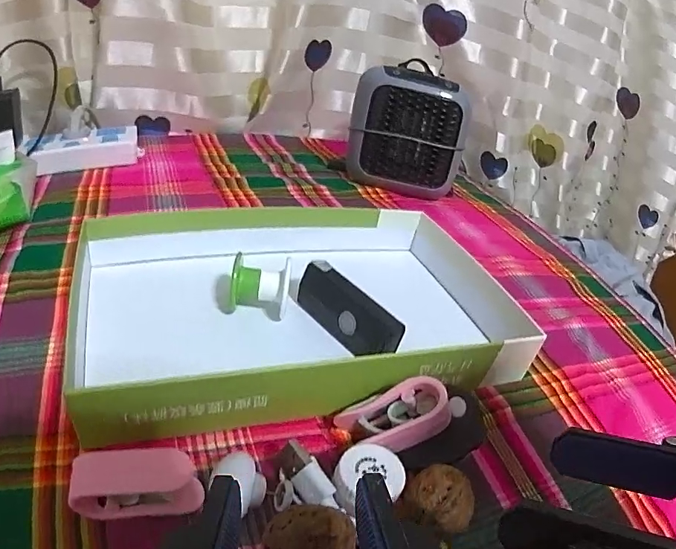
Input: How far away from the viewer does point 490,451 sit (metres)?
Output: Roughly 0.208 metres.
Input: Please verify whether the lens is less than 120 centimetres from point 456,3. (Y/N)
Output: Y
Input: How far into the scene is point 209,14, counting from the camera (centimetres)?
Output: Maybe 47.6 centimetres.
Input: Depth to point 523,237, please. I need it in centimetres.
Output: I'd say 48.1 centimetres.
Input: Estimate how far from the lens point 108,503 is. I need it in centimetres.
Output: That's 13.6 centimetres.
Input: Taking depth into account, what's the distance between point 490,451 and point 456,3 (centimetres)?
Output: 60.4 centimetres
